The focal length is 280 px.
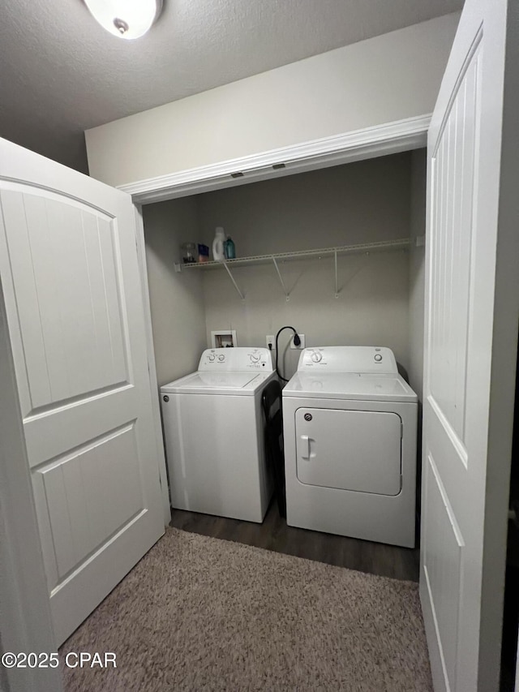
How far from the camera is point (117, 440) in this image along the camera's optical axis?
144cm

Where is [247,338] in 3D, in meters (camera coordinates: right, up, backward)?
(-0.10, 0.06, -2.46)

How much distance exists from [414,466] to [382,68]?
180 centimetres

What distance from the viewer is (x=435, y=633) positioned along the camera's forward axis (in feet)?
3.14

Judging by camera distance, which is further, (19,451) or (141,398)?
(141,398)

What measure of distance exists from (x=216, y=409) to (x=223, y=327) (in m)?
0.95

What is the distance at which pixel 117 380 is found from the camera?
4.74 ft

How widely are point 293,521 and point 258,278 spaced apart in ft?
5.78

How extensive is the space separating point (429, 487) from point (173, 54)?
2.00 metres

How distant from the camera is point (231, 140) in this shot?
4.47ft

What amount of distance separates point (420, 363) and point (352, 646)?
1283mm

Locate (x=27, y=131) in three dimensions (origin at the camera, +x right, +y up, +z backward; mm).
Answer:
(-1312, 1213, -1605)

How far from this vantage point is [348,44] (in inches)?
45.8

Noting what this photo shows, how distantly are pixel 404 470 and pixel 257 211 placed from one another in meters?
2.10

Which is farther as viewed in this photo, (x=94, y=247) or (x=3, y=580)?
(x=94, y=247)

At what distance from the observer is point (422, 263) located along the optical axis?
4.91 ft

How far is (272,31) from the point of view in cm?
110

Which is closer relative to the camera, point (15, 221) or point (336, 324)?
point (15, 221)

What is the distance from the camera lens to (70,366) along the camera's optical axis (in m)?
1.22

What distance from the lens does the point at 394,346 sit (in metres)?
2.10

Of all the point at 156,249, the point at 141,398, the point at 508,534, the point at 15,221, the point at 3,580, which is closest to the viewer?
the point at 3,580

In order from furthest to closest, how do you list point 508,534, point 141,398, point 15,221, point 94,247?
point 141,398
point 94,247
point 15,221
point 508,534

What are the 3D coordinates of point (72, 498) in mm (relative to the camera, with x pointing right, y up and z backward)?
(-805, -656, -1220)
